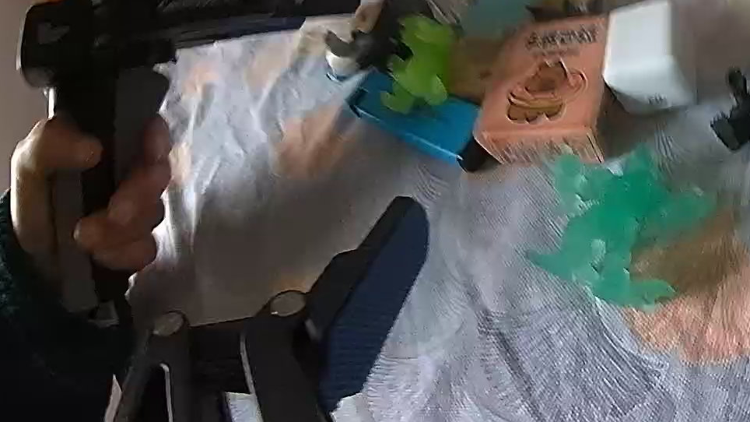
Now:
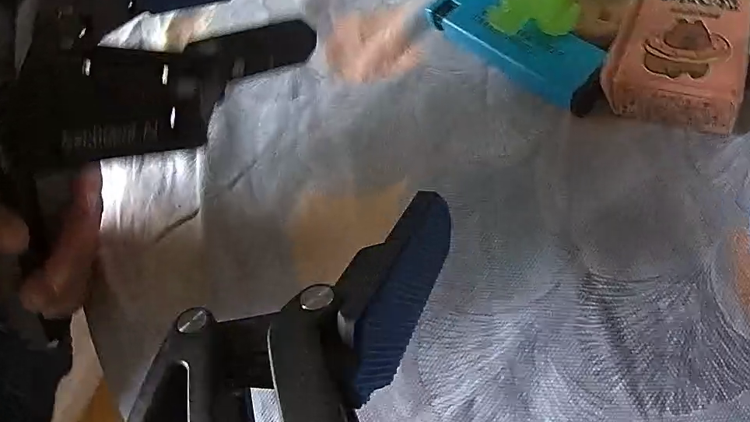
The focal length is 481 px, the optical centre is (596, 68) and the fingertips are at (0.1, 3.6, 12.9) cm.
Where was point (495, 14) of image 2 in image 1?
[390, 97]
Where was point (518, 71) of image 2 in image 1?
[417, 142]
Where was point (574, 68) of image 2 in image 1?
[460, 130]
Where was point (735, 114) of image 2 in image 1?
[596, 143]
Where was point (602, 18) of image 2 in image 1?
[481, 77]
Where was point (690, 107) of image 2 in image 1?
[555, 145]
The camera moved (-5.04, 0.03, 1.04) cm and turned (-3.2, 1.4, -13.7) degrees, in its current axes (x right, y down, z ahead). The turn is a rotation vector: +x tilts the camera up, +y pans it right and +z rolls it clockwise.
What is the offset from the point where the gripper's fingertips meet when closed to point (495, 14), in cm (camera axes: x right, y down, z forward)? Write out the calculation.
Match in image 1: (390, 97)
Lens distortion: too large to triangulate
Depth by eye ~ 16.7 cm
Right of the camera = (x - centre x) * depth / focal length = (495 - 596) * 16.7 / 481 = -3.5 cm
Down from the camera = (y - centre y) * depth / focal length = (14 - 68) * 16.7 / 481 = -1.9 cm
From the fingertips = (right, down, depth) - fingertips = (-3.5, -1.9, 16.7) - (0.1, 3.6, 12.9) = (-3.6, -5.5, 3.8) cm
Between the fingers? no
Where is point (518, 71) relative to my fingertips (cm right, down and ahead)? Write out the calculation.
Match in image 1: (417, 142)
Lens distortion: too large to triangulate
Depth by eye ~ 16.5 cm
Right of the camera = (x - centre x) * depth / focal length = (518 - 596) * 16.5 / 481 = -2.7 cm
Down from the camera = (y - centre y) * depth / focal length = (71 - 68) * 16.5 / 481 = 0.1 cm
From the fingertips = (right, down, depth) - fingertips = (-2.7, 0.1, 16.5) - (0.1, 3.6, 12.9) = (-2.8, -3.5, 3.6) cm
Between the fingers? no
